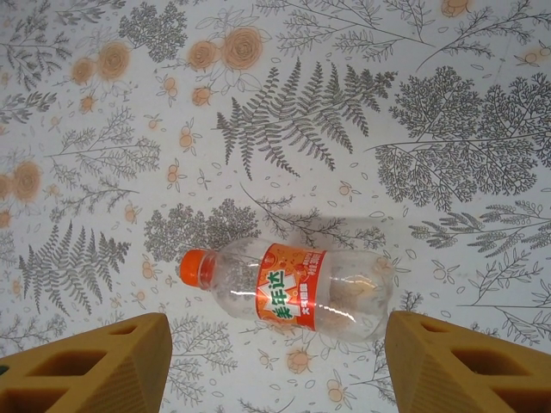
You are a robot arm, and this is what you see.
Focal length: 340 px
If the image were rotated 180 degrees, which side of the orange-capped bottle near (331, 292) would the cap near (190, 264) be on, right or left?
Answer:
Right
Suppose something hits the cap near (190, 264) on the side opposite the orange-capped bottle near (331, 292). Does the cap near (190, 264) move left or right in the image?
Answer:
Right
